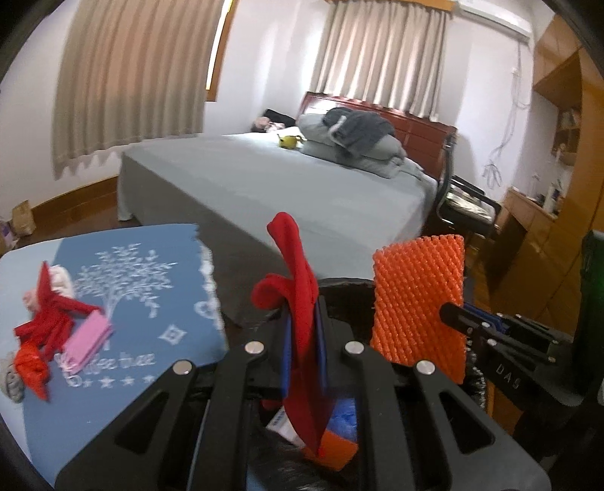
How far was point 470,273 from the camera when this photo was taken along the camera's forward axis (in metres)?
1.550

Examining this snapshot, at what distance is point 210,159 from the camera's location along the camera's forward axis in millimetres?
1032

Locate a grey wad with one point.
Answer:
[11, 382]

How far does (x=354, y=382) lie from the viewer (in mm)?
65

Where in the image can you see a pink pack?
(89, 338)

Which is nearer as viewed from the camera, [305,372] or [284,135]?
[305,372]

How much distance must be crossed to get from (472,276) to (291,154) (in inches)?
66.85

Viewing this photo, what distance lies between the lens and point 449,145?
1.159m

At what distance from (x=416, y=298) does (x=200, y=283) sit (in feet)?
0.951

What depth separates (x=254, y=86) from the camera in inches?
92.70

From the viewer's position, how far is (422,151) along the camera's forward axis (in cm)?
192.0

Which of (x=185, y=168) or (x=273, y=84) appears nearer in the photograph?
(x=185, y=168)

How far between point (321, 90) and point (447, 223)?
209.0 cm

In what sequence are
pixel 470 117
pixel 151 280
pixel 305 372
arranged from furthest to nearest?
pixel 470 117 → pixel 151 280 → pixel 305 372

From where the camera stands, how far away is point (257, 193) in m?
0.745

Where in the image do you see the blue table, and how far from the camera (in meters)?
(125, 363), 0.178 meters

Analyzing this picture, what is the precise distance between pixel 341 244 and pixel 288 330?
490mm

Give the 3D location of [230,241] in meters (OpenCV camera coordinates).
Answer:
(-0.215, -0.019, 0.649)

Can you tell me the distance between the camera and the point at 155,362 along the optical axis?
7.70 inches

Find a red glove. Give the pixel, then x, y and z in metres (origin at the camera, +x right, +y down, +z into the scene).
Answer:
(298, 287), at (-0.003, 0.019, 0.108)

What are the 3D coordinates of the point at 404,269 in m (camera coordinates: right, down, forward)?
(0.099, 0.021, 0.214)
